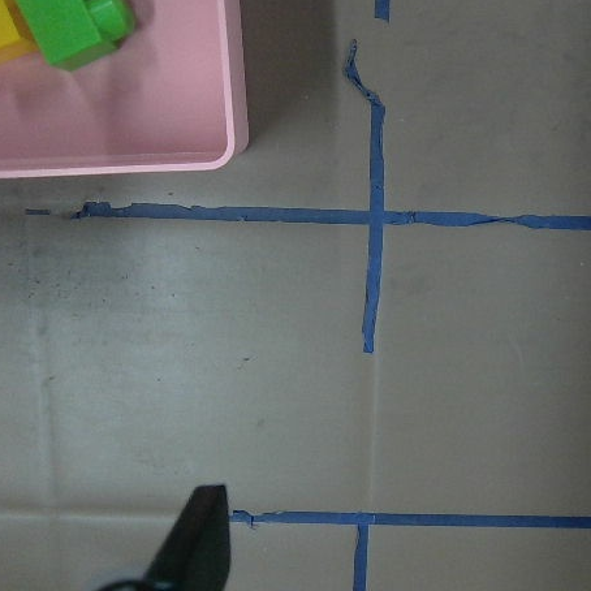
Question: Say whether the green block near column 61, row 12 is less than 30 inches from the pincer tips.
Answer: yes

